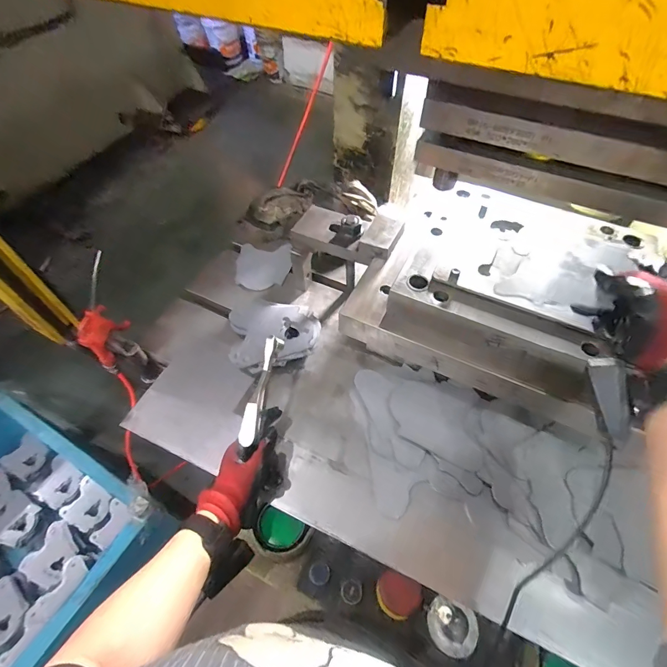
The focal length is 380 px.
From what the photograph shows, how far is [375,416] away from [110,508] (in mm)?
1043

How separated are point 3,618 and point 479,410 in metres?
1.41

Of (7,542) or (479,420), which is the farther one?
(7,542)

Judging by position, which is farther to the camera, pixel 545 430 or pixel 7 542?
pixel 7 542

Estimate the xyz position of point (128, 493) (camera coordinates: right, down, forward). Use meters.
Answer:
(-0.553, 0.433, 1.024)

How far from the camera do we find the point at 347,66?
2.480ft

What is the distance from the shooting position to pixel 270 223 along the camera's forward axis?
857 mm

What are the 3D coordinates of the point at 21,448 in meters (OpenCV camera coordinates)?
(-1.083, 0.399, 1.314)

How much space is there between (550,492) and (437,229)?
399mm

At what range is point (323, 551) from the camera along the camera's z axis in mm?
560

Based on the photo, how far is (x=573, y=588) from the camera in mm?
478

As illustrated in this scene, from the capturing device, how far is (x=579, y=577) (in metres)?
0.48

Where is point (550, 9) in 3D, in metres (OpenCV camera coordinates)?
(0.099, -0.149, 0.174)

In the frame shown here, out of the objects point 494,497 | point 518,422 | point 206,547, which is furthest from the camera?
point 518,422

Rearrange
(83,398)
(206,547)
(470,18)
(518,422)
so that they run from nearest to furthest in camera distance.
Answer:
(470,18) → (206,547) → (518,422) → (83,398)

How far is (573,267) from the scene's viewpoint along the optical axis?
1.455 feet

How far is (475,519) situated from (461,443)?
0.10 meters

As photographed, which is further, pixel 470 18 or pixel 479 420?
pixel 479 420

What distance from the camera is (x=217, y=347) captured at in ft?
2.23

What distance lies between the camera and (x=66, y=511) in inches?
47.14

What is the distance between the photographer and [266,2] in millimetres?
226

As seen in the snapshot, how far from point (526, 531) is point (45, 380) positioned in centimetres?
181.1

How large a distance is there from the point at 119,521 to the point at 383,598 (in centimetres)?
97.0
